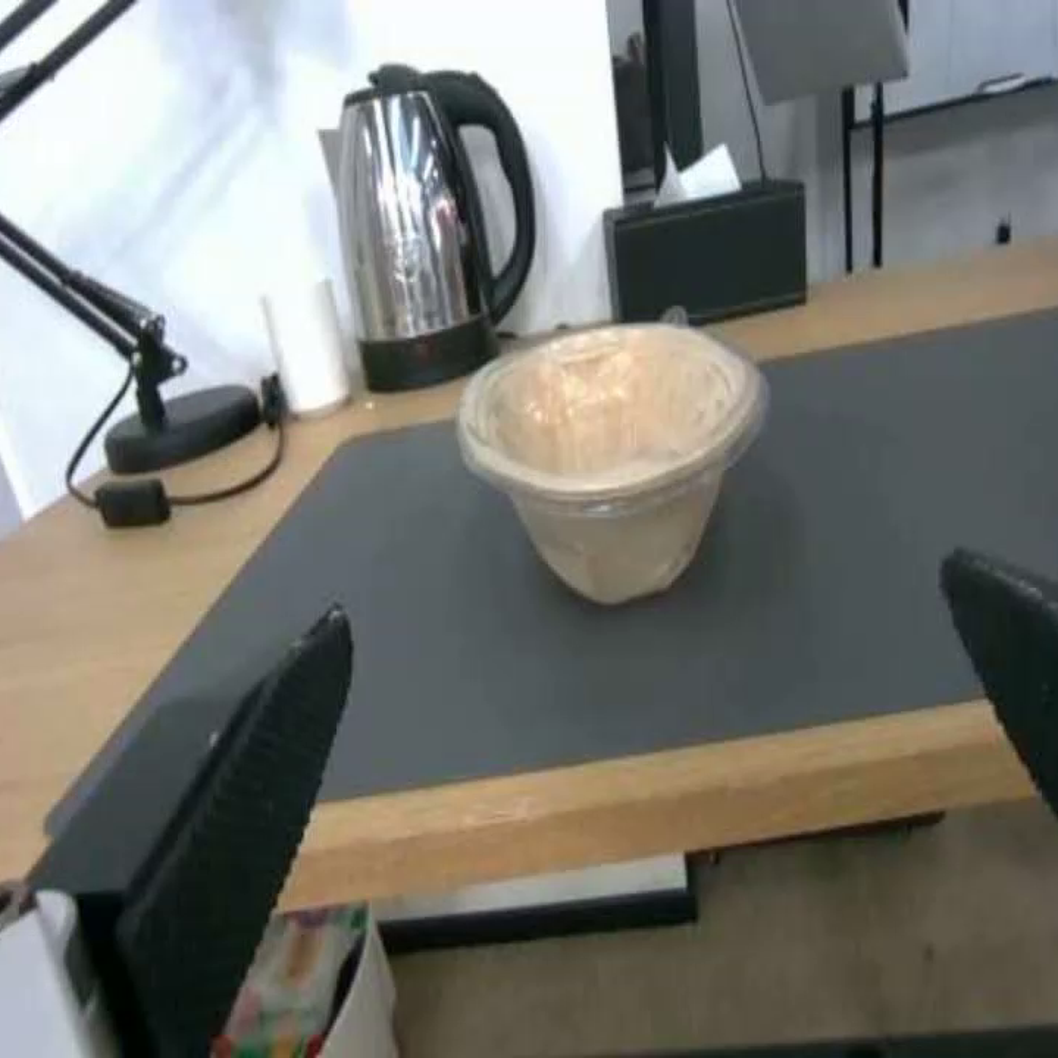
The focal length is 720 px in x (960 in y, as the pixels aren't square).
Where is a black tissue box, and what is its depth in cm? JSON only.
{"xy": [723, 254], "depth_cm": 70.5}
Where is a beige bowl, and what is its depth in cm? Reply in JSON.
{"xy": [610, 431], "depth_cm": 40.9}
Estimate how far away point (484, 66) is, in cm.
74.1
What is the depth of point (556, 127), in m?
0.758
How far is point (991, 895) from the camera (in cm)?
110.8
